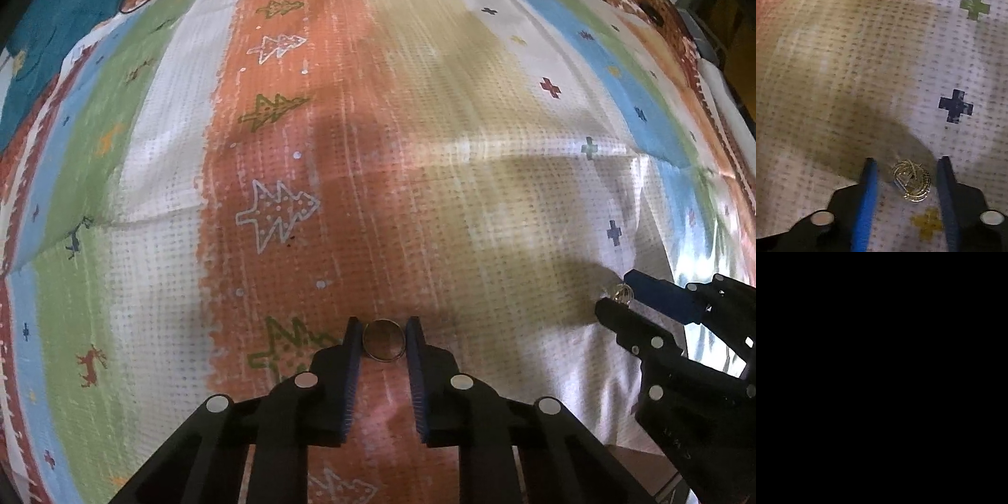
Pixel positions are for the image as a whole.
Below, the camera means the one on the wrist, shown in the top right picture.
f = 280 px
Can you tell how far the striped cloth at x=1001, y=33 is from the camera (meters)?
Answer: Approximately 0.139 meters
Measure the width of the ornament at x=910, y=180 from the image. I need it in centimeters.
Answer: Approximately 1.5 centimeters
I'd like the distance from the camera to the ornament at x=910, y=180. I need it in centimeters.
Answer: Approximately 12.0 centimeters
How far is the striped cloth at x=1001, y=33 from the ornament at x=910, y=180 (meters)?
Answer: Approximately 0.089 meters
